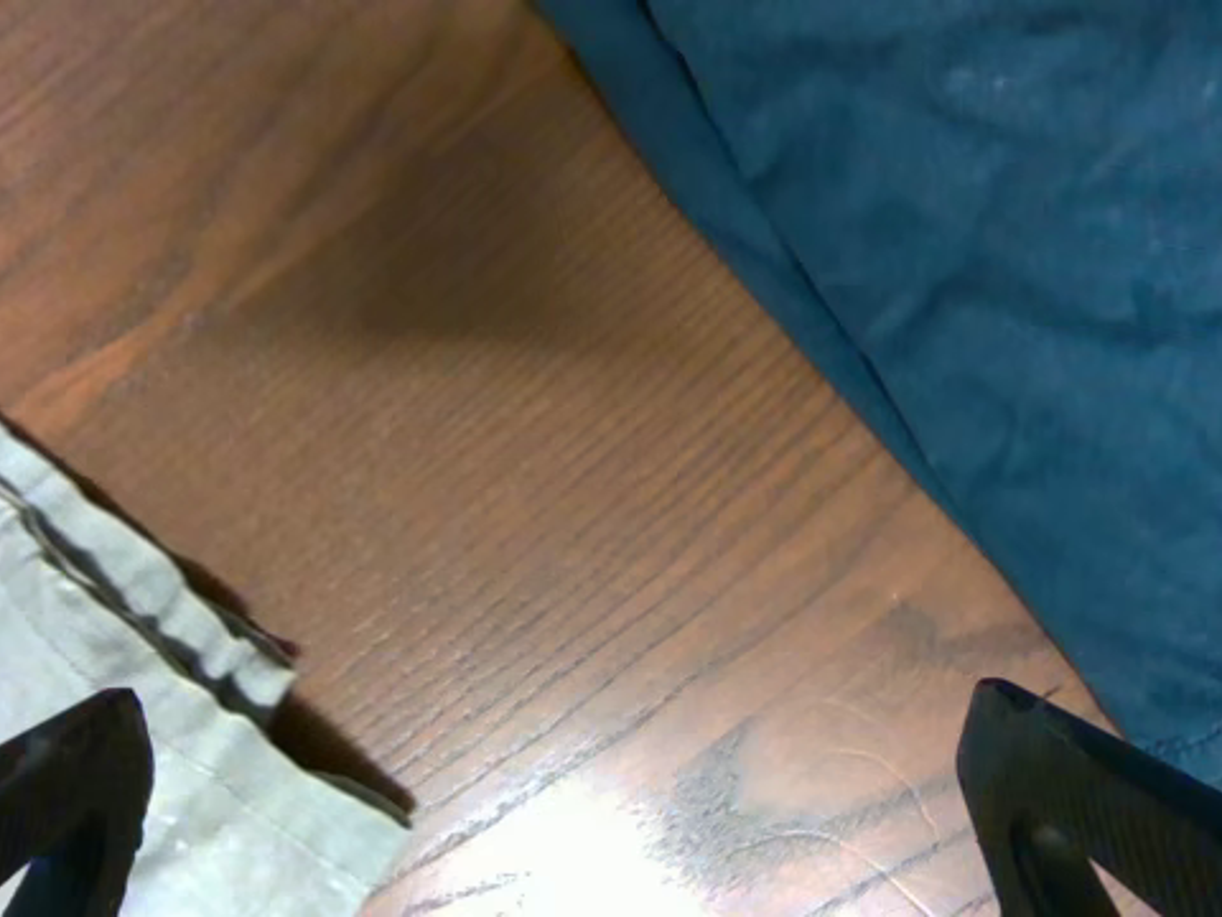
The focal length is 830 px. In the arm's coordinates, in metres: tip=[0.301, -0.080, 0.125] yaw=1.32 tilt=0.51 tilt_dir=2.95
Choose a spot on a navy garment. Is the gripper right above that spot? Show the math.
Navy garment: at (1027, 192)
Where the gripper would land: (563, 618)
Error right in the picture ≈ 0.128 m
Error up in the picture ≈ 0.120 m
Picture right, in the arm's axes = (cos(yaw), sin(yaw)) = (cos(1.32), sin(1.32)) = (0.248, 0.969)
Picture up, in the arm's axes = (-sin(yaw), cos(yaw)) = (-0.969, 0.248)
Move = error right · picture right + error up · picture up = 0.128 · (0.248, 0.969) + 0.120 · (-0.969, 0.248) = (-0.085, 0.154) m
Target = tip + move = (0.301, -0.080) + (-0.085, 0.154) = (0.216, 0.074) m
Distance to move = √((-0.085)² + 0.154²) = 0.176 m
Lined up (within 0.02 m)? 0.176 ≥ 0.02, so no
